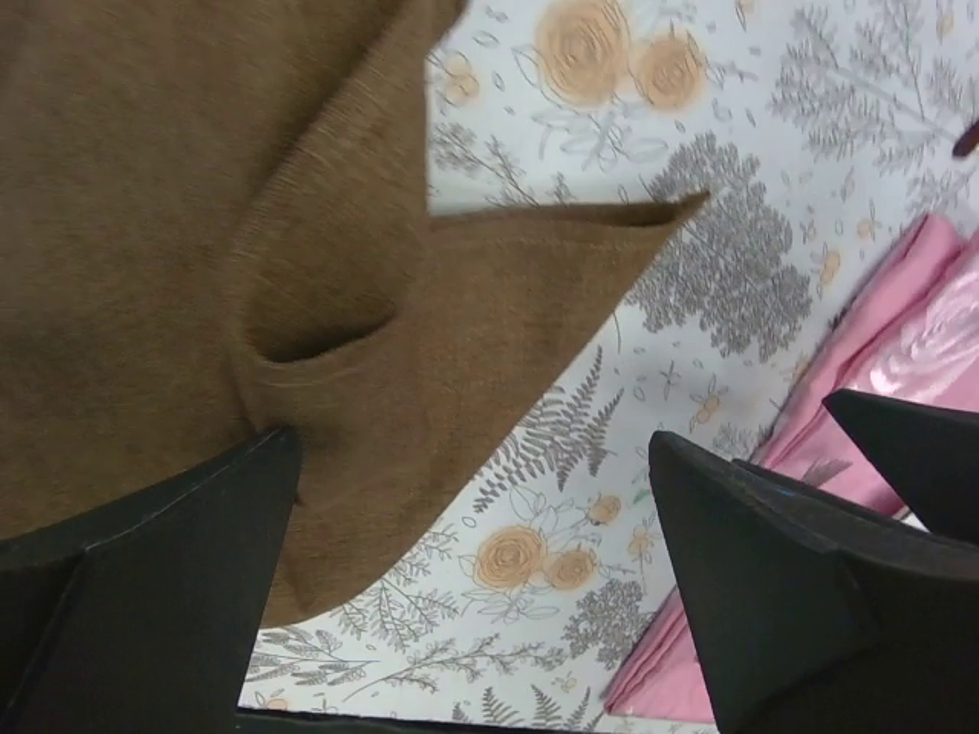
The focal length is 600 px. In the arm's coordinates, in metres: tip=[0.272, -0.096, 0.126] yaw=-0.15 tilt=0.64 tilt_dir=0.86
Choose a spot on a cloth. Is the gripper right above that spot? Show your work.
Cloth: pixel (230, 268)
Spot straight below the gripper: (376, 330)
Offset right in the picture: about -0.051 m
Offset up in the picture: about 0.046 m
Picture right, in the arm's axes = (cos(yaw), sin(yaw)) = (cos(-0.15), sin(-0.15)) = (0.989, -0.149)
Picture up, in the arm's axes = (-sin(yaw), cos(yaw)) = (0.149, 0.989)
Move = offset right * picture right + offset up * picture up = -0.051 * (0.989, -0.149) + 0.046 * (0.149, 0.989) = (-0.044, 0.053) m
New position = tip + move = (0.272, -0.096) + (-0.044, 0.053) = (0.228, -0.043) m
Length of the move = sqrt((-0.044)^2 + 0.053^2) = 0.069 m
Lined up (within 0.02 m)? 0.069 >= 0.02, so no
